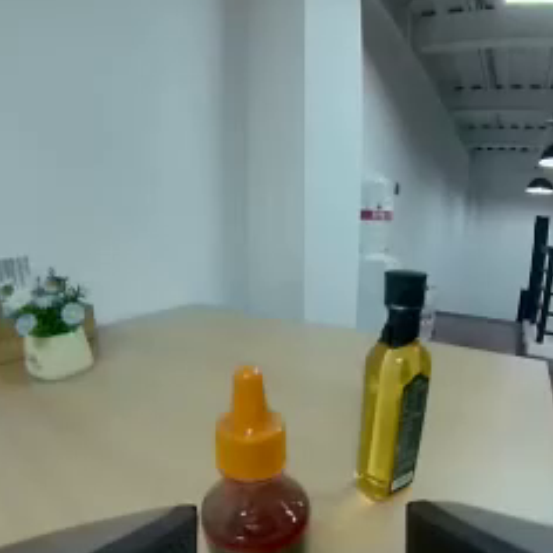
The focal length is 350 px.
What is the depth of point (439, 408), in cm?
45.0
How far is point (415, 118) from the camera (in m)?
2.827
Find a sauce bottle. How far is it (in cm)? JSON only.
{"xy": [258, 521], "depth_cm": 14.4}
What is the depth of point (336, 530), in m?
0.262
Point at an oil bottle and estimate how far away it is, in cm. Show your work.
Pixel: (392, 390)
Endpoints: (363, 382), (426, 387)
Size in the image = √((426 − 363)² + (387 − 382)²) = 63 px
Real size ≈ 5.1 cm
Distance = focal length × real size ÷ size in the image = 350 × 5.1 ÷ 63 = 28.3 cm
